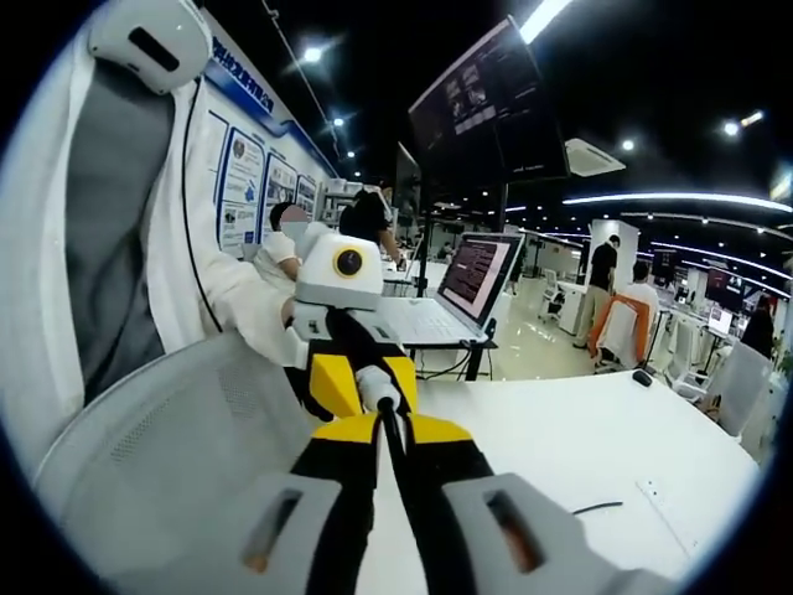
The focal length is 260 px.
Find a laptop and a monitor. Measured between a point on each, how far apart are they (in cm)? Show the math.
Laptop: at (452, 316), depth ≈ 69.3 cm
Monitor: at (477, 273), depth ≈ 65.3 cm
Gap in the image plane ≈ 12.8 cm
Depth gap = 69.3 − 65.3 = 4.0 cm
Straight-line distance = √(gap in the image plane² + depth gap²) = √(12.8² + 4.0²) = 13.4 cm
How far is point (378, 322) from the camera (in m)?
0.231
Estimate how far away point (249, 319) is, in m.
0.262
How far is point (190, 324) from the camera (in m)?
0.222
